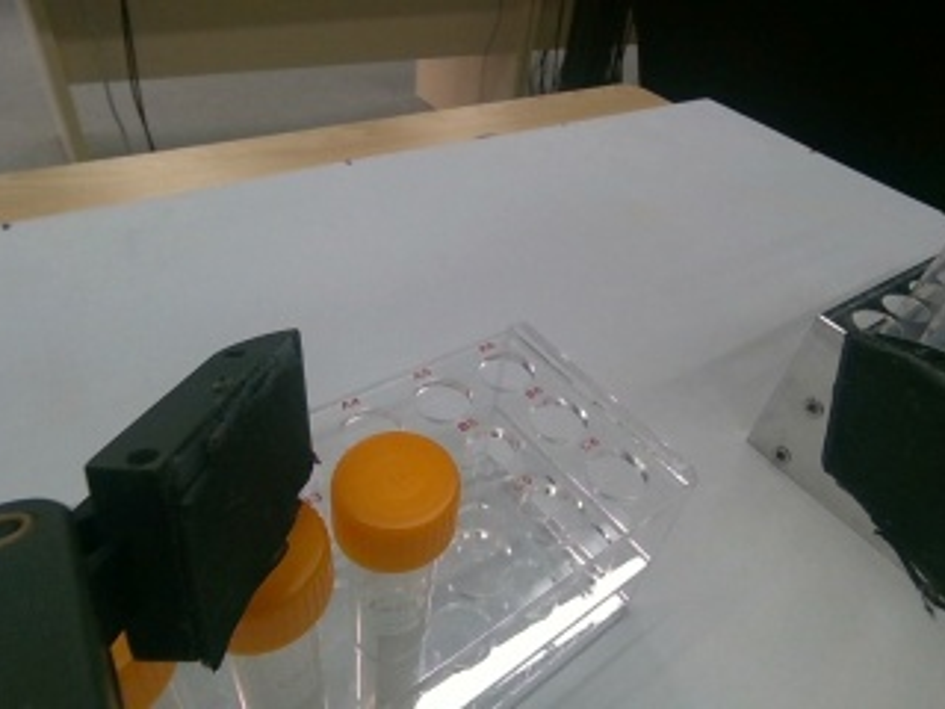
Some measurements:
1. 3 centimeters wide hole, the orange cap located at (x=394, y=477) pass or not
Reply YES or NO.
YES
